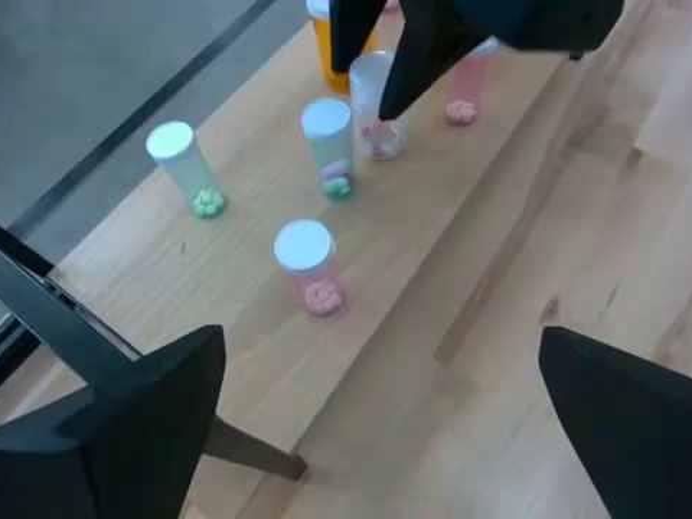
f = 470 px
Given the point at (460,454) and the point at (94,408), the farther one from the lens is the point at (460,454).
Between the point at (342,110) and the point at (15,133), the greater distance from the camera belongs to the point at (15,133).
Between the point at (38,189) and the point at (538,307), the more distant from the lens is the point at (38,189).
The camera depth at the point at (511,74) is 0.340m.
Straight-line distance, the point at (460,454) to the point at (38,189): 1.718m.
